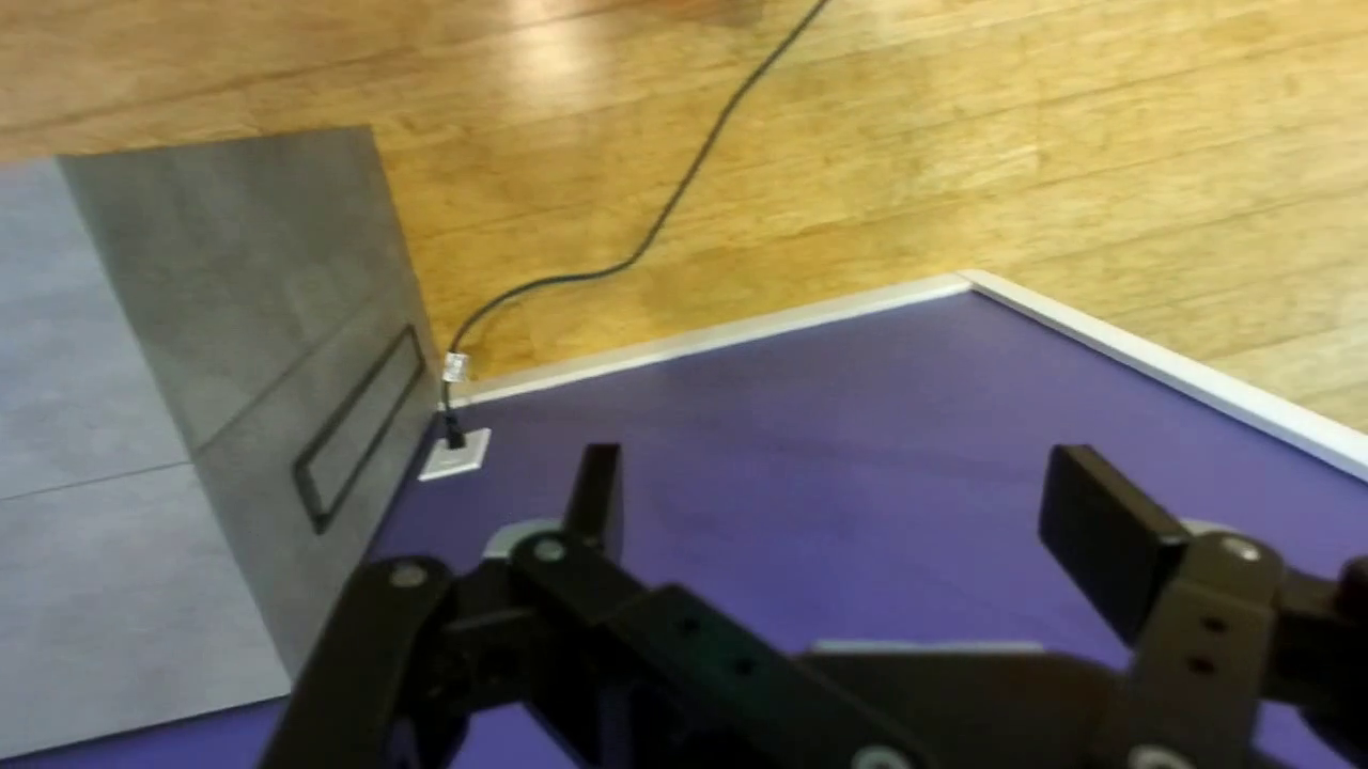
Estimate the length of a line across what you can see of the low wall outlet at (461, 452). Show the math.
Actual size ≈ 8.4 cm
Endpoints: (425, 460), (487, 448)
Size in pixels = √((487 − 425)² + (460 − 448)²) = 63 px
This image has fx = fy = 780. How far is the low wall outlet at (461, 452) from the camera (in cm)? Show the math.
Depth = focal length × actual size / size in pixels = 780 × 8.4 / 63 = 104.0 cm
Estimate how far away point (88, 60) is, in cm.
111.0
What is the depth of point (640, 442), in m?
1.011
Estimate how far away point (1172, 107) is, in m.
1.318
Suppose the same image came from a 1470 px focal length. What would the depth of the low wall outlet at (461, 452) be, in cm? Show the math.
Depth = focal length × actual size / size in pixels = 1470 × 8.4 / 63 = 196.0 cm
